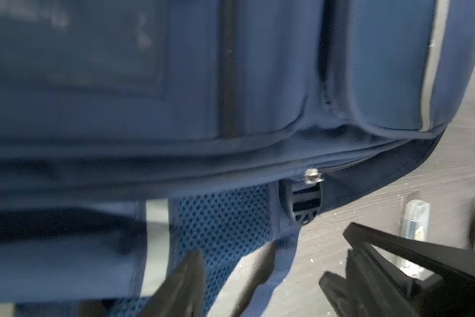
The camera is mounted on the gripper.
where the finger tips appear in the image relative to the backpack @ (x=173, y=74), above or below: below
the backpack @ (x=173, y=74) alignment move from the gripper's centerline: left 3.6 cm; up 6.0 cm
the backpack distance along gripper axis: 3.1 cm
